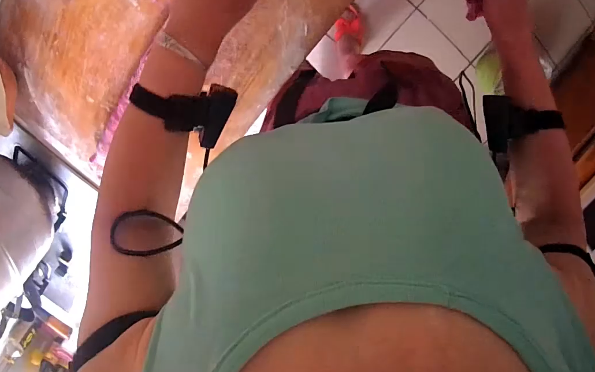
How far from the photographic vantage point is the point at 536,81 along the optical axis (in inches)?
13.52

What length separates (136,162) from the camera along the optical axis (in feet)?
1.063

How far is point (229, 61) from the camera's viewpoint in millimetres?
497

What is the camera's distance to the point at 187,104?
33.6 centimetres

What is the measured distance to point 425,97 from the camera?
41.5 centimetres

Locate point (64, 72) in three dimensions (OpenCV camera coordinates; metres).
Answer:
(-0.432, -0.213, 0.534)

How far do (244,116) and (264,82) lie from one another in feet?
0.223

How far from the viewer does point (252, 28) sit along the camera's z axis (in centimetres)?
46.3

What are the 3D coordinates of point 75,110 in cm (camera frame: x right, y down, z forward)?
(-42.2, -14.5, 57.2)

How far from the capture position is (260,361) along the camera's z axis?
167 millimetres

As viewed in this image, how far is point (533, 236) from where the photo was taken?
343mm

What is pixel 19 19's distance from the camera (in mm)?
472

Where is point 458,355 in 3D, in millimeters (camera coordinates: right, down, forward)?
(83, 86, 153)
